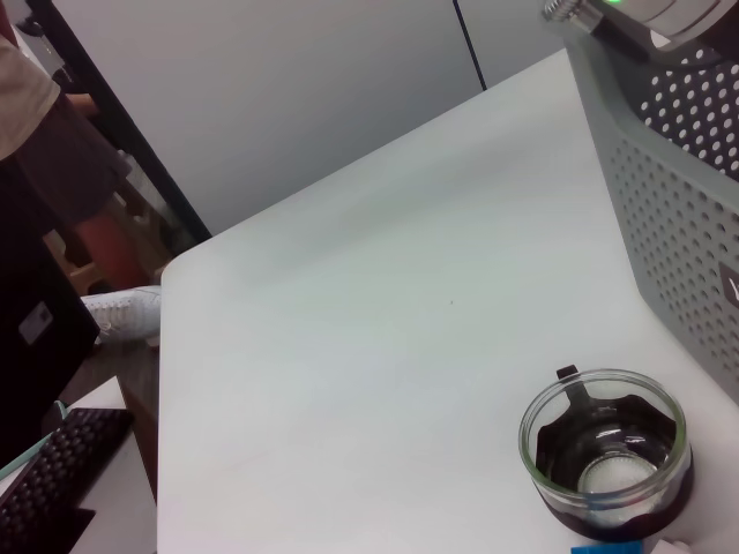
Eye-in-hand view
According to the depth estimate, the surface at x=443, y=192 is 63.3cm from the camera.
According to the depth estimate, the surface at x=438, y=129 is 72.7cm from the camera.
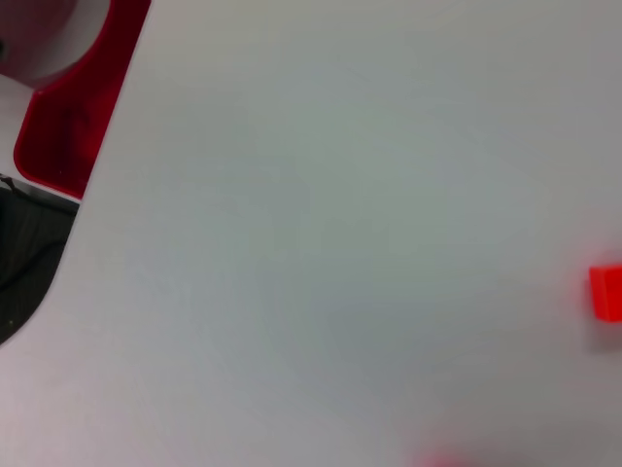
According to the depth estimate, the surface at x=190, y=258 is 18.2cm from the camera.
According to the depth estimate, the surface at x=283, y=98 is 18.1cm from the camera.
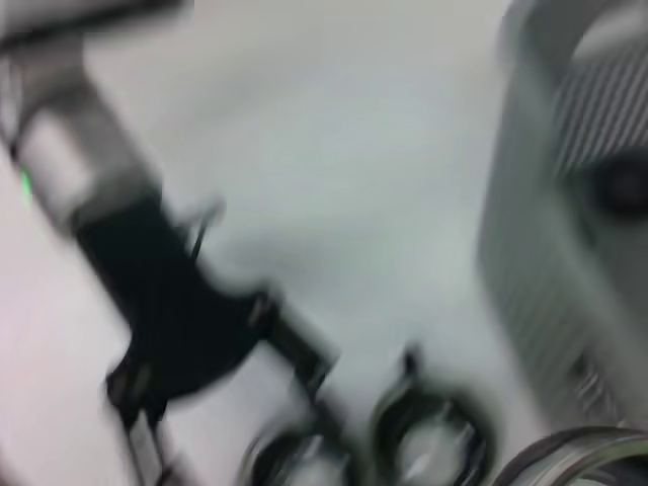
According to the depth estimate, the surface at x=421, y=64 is 56.2cm from the camera.
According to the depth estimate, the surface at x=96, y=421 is 42.6cm from the camera.
